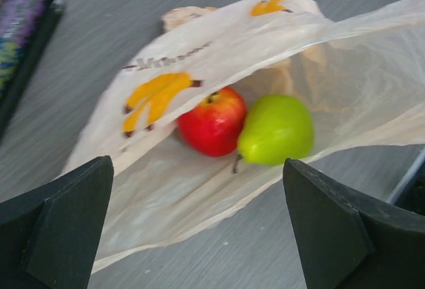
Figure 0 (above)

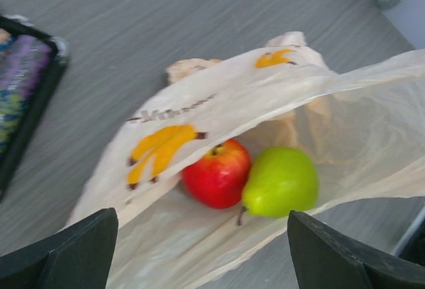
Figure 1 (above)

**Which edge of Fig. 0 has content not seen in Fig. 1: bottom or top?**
bottom

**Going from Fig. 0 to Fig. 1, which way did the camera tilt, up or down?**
up

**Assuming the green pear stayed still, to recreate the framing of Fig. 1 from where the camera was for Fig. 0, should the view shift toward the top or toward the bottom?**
toward the top

